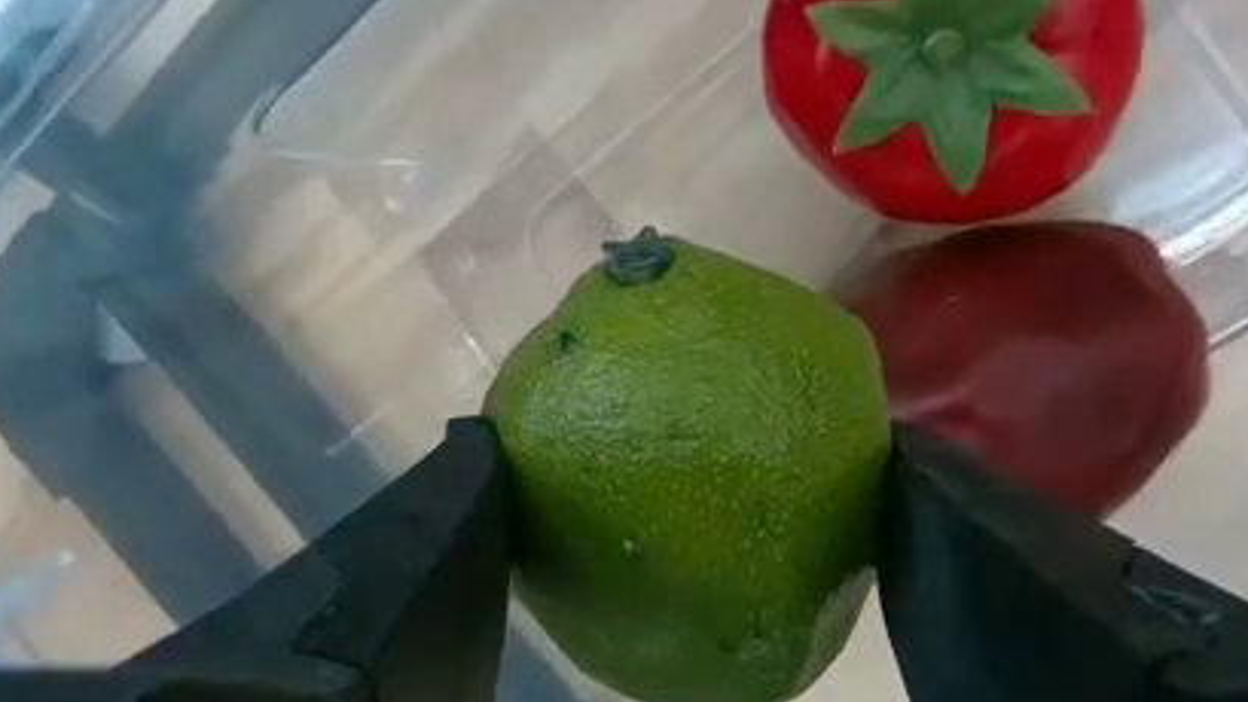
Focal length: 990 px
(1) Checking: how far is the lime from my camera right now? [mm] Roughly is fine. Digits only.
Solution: 88
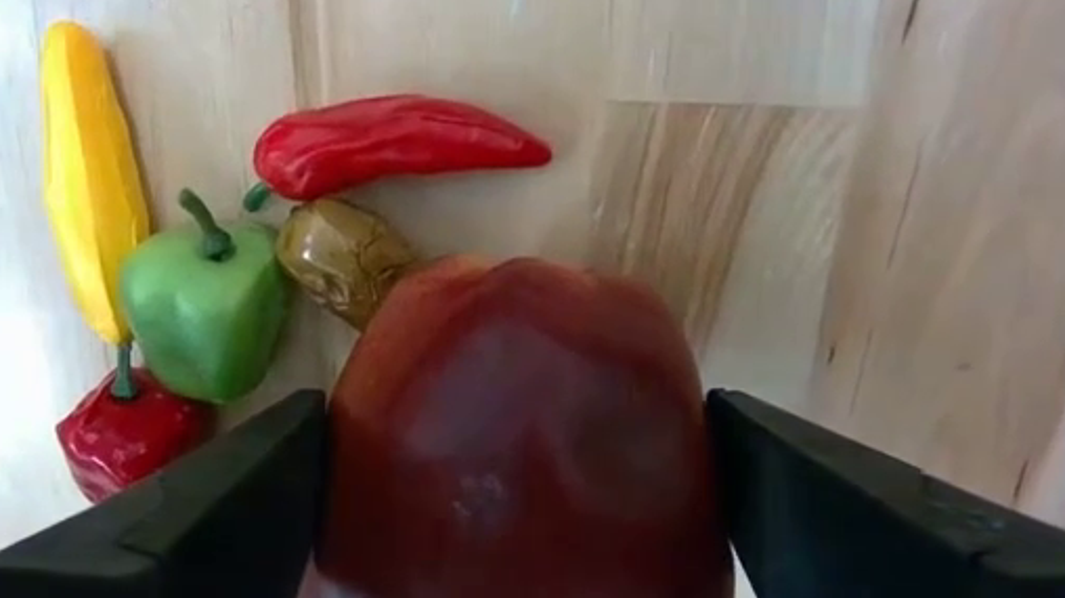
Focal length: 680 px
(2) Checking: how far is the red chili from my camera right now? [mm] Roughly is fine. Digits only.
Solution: 119
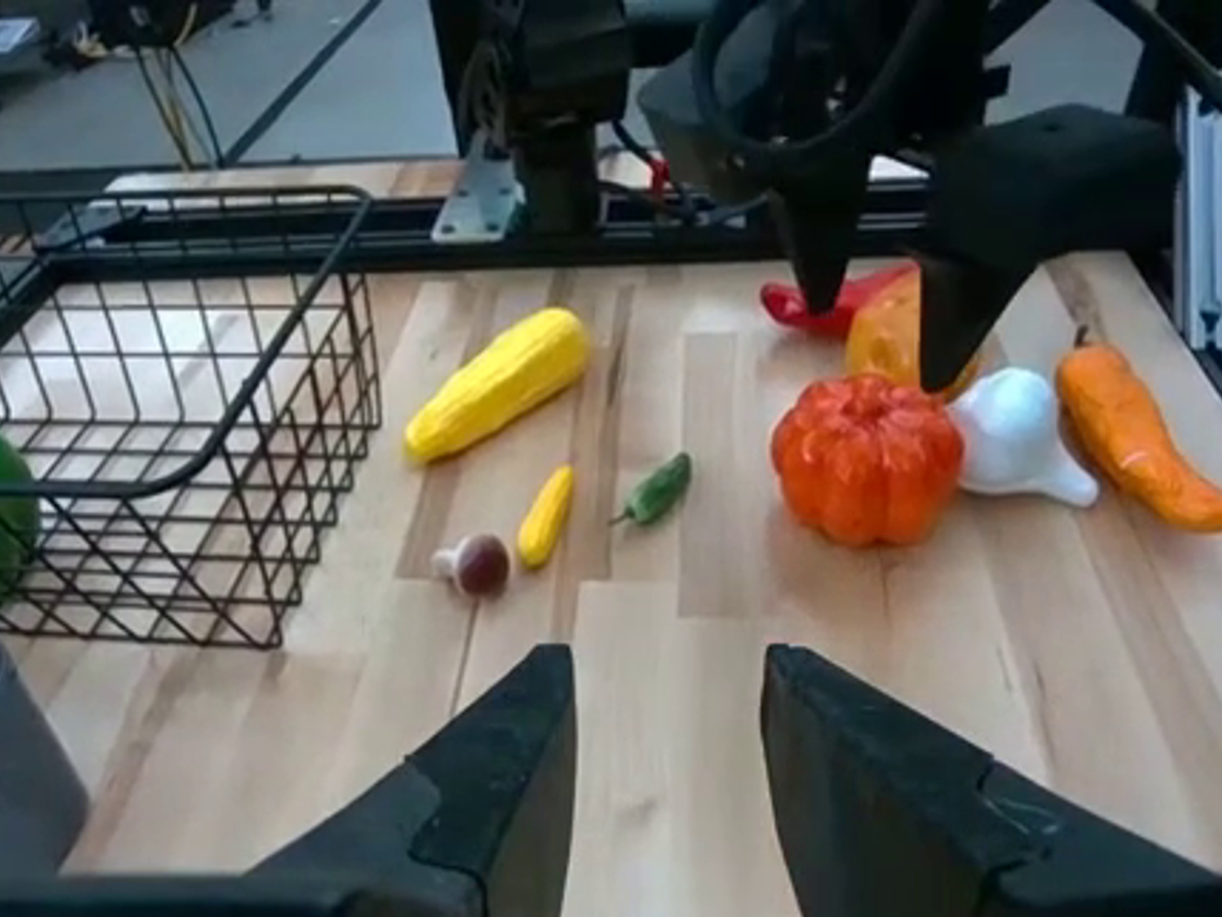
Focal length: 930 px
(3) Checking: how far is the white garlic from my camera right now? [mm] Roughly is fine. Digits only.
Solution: 401
